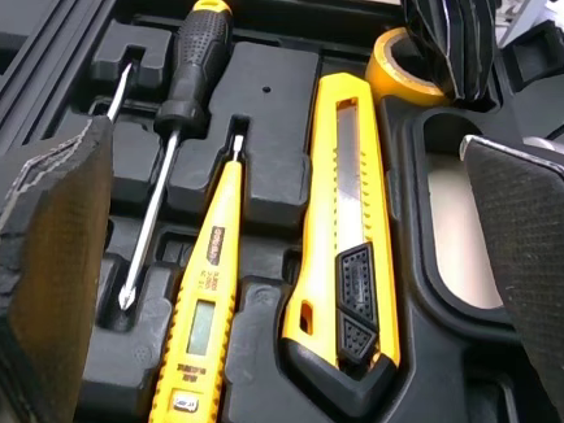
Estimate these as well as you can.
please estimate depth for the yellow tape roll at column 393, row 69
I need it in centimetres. About 22.0 centimetres.
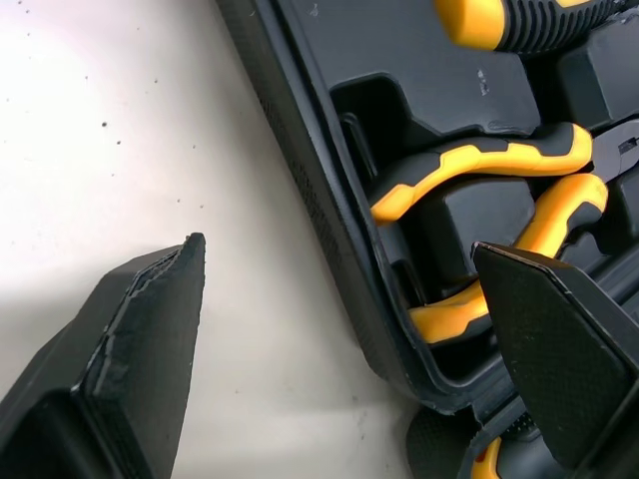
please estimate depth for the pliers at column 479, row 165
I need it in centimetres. About 11.4 centimetres.
